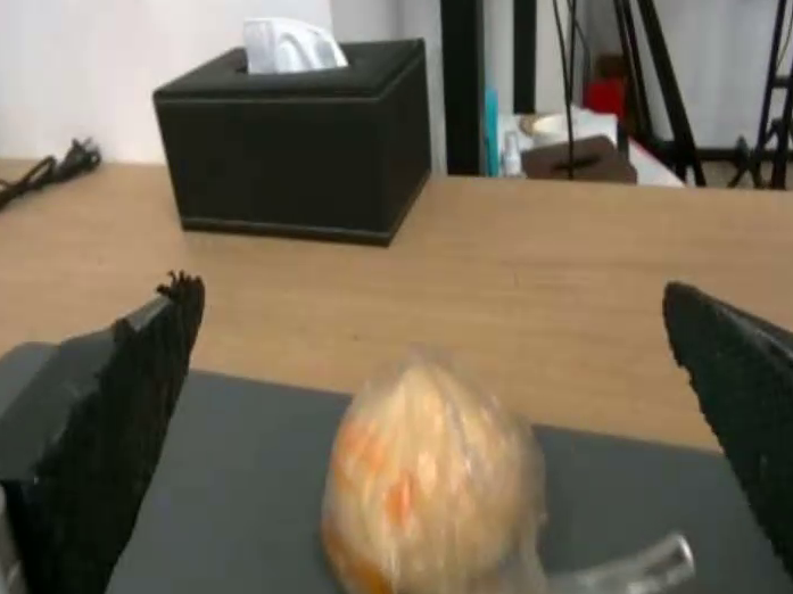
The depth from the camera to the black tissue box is 16 inches.
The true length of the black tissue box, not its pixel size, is 9 inches.
